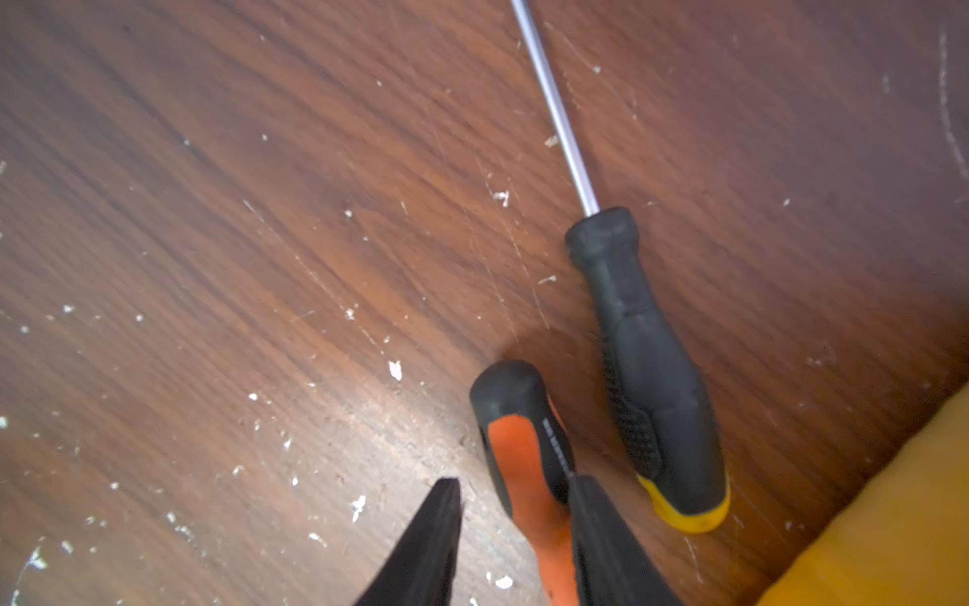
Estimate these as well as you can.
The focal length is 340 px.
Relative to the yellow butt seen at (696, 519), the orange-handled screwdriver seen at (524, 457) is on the left in the image.
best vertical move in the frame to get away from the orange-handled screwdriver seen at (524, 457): down
